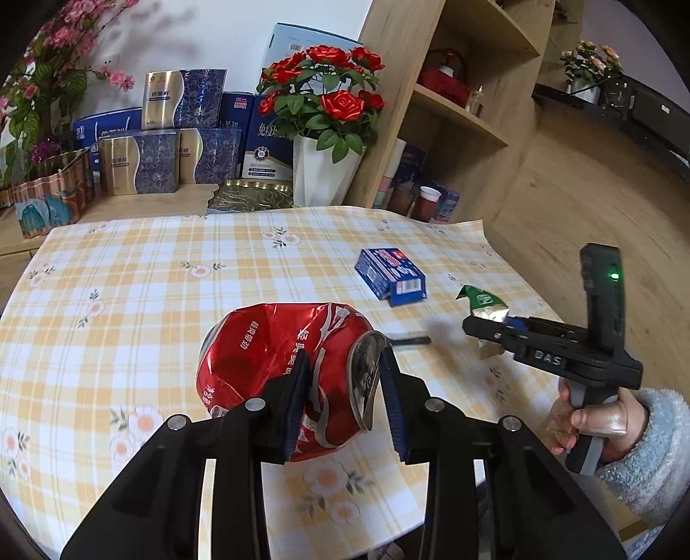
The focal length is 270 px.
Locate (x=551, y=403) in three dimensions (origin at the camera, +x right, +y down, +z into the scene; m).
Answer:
(0.354, 0.199, 0.312)

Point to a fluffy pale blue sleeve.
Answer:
[654,454]

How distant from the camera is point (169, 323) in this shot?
258 millimetres

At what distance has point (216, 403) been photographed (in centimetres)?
11.5

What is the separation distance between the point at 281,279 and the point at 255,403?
0.31m

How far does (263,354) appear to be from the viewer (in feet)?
0.42

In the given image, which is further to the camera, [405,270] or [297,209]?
[297,209]

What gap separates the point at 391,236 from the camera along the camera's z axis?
59.1cm

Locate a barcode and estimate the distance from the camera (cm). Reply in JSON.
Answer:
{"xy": [409, 286], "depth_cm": 39.7}

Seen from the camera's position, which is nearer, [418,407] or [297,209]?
[418,407]

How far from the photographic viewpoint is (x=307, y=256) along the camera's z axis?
0.44m

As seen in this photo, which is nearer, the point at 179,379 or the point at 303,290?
the point at 179,379

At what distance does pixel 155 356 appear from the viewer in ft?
0.72

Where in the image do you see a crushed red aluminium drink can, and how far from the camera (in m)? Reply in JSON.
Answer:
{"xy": [275, 358], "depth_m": 0.129}

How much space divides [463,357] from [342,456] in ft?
0.77

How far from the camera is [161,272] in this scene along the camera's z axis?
31.0 cm

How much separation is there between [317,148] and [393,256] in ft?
0.81

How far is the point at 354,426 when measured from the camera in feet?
0.35

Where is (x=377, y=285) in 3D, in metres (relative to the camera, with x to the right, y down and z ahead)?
(0.052, -0.001, 0.402)

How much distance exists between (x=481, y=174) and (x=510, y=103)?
28.4cm
